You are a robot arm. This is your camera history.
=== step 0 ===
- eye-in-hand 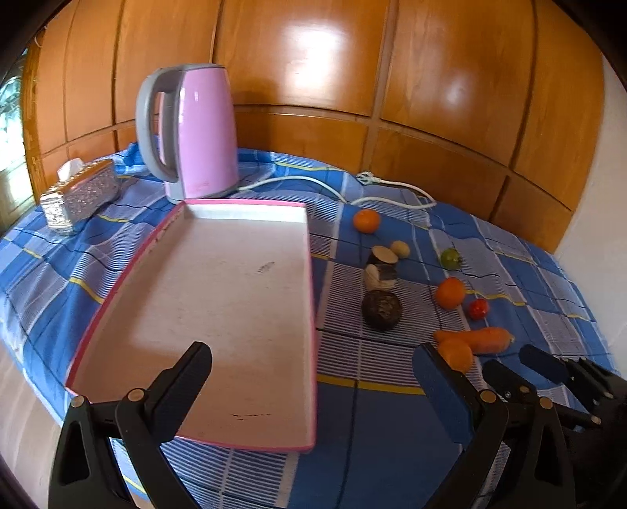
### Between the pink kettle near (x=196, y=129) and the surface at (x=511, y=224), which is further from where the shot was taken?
The surface at (x=511, y=224).

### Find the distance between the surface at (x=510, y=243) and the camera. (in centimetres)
44.6 cm.

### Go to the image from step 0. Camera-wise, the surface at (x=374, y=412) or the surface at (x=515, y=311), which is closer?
The surface at (x=374, y=412).

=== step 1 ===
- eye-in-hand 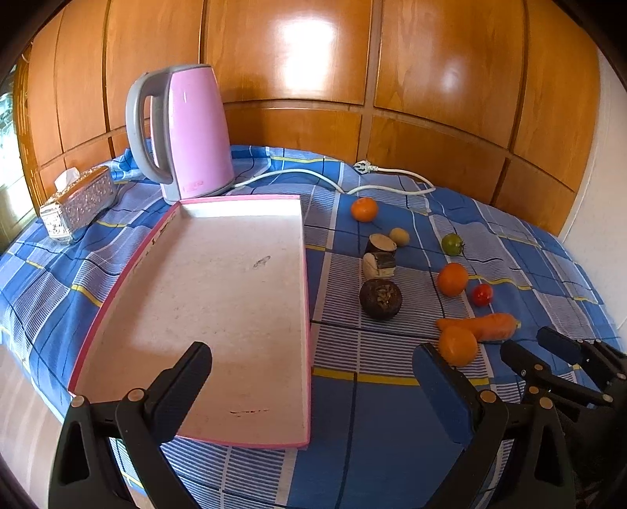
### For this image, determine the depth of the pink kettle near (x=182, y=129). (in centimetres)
27.8 cm.

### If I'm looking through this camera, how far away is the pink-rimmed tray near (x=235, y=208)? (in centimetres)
32.3 cm.

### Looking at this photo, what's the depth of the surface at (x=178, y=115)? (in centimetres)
26.1 cm.

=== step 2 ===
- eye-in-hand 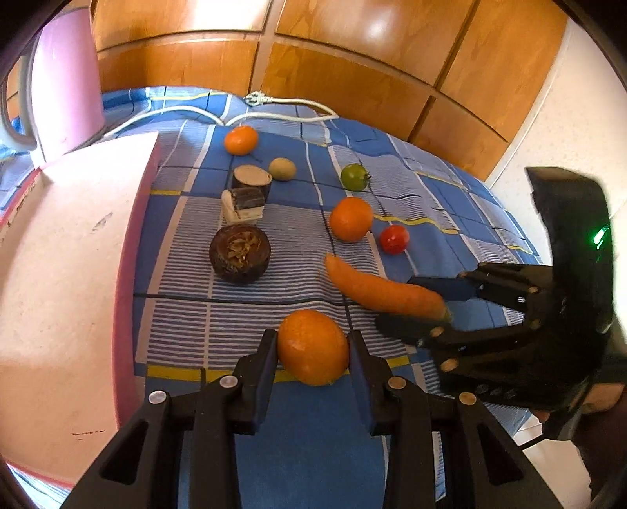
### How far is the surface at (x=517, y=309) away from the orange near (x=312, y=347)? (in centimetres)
14.4 cm.

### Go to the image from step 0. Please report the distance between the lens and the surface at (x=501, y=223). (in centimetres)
52.3 cm.

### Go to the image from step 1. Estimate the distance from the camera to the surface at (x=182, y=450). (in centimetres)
11.5 cm.

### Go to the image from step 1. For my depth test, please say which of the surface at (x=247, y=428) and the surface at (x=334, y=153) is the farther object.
The surface at (x=334, y=153).

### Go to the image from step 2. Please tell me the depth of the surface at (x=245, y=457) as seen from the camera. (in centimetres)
9.1 cm.

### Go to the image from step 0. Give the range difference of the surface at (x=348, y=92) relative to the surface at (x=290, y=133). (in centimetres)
-7.3 cm.

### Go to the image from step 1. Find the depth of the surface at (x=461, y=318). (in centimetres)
22.2 cm.

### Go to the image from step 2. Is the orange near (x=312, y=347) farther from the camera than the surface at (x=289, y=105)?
No.

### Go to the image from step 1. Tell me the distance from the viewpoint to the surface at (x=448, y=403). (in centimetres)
6.8 cm.

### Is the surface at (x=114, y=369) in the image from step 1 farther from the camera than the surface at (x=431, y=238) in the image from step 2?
No.

